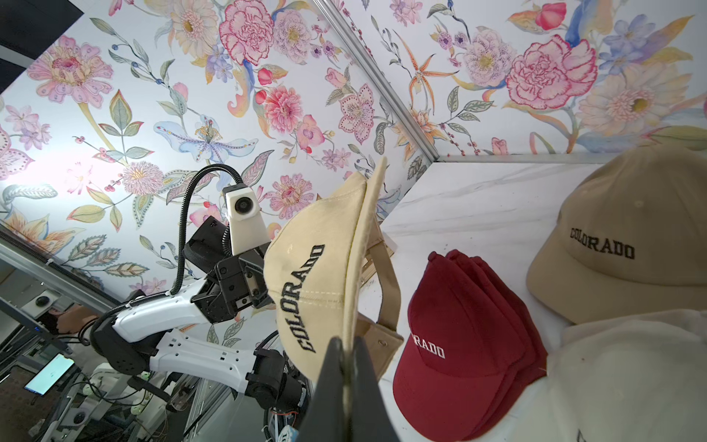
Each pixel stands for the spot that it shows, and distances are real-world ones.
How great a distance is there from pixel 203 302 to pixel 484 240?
532mm

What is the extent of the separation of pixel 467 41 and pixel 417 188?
0.42 m

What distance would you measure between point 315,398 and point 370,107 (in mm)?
882

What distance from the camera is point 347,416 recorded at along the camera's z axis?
6.9 centimetres

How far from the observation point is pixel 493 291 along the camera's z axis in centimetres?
33.4

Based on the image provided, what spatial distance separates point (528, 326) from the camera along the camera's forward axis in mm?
328

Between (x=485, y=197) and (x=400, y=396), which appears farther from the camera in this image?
(x=485, y=197)

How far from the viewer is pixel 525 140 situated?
1.942 feet

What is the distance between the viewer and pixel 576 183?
17.79 inches

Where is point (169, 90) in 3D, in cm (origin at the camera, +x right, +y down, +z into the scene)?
(-48.7, -31.4, 68.3)

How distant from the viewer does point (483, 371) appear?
1.063 ft

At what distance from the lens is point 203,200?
75.4 centimetres

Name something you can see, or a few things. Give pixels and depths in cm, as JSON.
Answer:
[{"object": "cream cap", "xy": [613, 383], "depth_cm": 20.7}]

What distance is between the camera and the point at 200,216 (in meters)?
0.76

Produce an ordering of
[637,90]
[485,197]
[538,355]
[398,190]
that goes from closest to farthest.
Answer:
[538,355]
[637,90]
[485,197]
[398,190]

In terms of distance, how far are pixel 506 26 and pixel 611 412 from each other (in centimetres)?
53.6

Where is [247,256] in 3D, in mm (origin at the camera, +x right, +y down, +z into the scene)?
(-116, 49, 295)

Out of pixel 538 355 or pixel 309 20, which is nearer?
pixel 538 355
